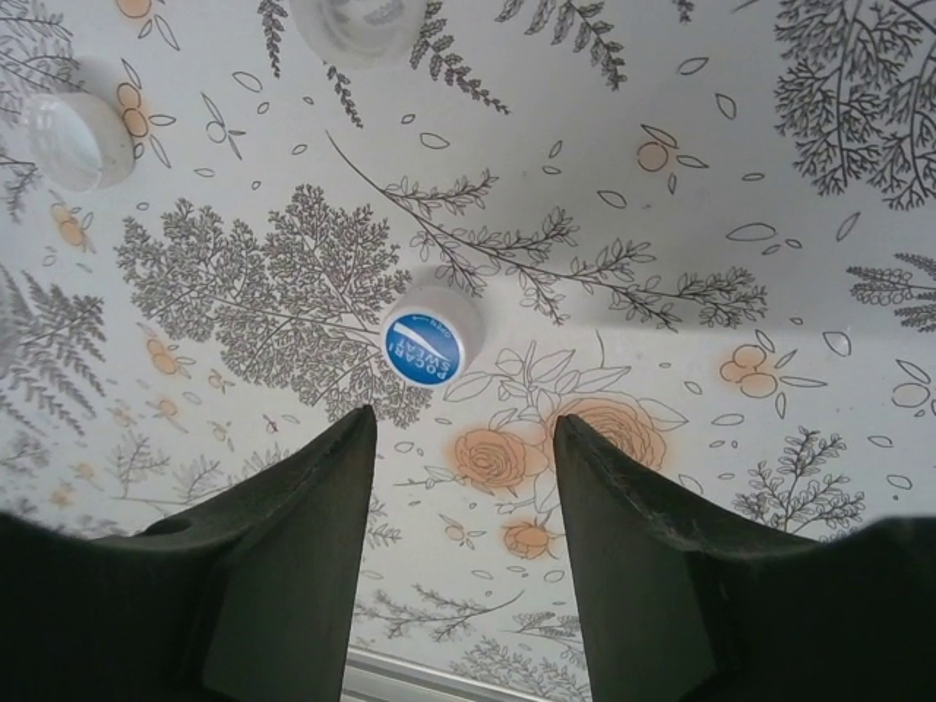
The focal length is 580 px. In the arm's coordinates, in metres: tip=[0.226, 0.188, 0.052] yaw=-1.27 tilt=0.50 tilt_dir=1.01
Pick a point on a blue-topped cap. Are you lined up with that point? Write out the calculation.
Blue-topped cap: pixel (424, 337)
Going straight down, the gripper lands at: (509, 350)
Gap right in the image: about -0.023 m
Gap up in the image: about 0.008 m
Image right, in the arm's axes = (cos(yaw), sin(yaw)) = (cos(-1.27), sin(-1.27)) = (0.296, -0.955)
Image up, in the arm's axes = (-sin(yaw), cos(yaw)) = (0.955, 0.296)
Move = gap right * image right + gap up * image up = -0.023 * (0.296, -0.955) + 0.008 * (0.955, 0.296) = (0.001, 0.024) m
New position = tip + move = (0.226, 0.188) + (0.001, 0.024) = (0.227, 0.212) m
Length of the move = sqrt(0.001^2 + 0.024^2) = 0.024 m
Lined up (within 0.02 m)? 0.024 >= 0.02, so no
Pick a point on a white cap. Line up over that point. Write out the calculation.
White cap: pixel (79, 139)
Going straight down, the gripper lands at: (509, 350)
Gap right in the image: about -0.142 m
Gap up in the image: about 0.060 m
Image right, in the arm's axes = (cos(yaw), sin(yaw)) = (cos(-1.27), sin(-1.27)) = (0.296, -0.955)
Image up, in the arm's axes = (-sin(yaw), cos(yaw)) = (0.955, 0.296)
Move = gap right * image right + gap up * image up = -0.142 * (0.296, -0.955) + 0.060 * (0.955, 0.296) = (0.015, 0.153) m
New position = tip + move = (0.226, 0.188) + (0.015, 0.153) = (0.241, 0.341) m
Length of the move = sqrt(0.015^2 + 0.153^2) = 0.154 m
Already lined up (within 0.02 m)? 0.154 >= 0.02, so no
